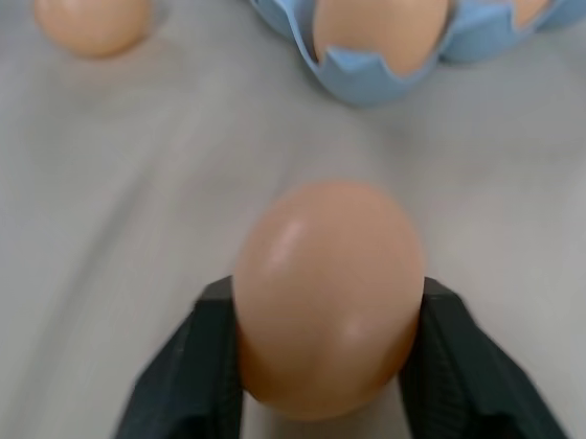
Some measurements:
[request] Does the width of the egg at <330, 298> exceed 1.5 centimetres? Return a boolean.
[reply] True
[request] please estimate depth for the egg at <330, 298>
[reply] Roughly 6.9 centimetres from the viewpoint.
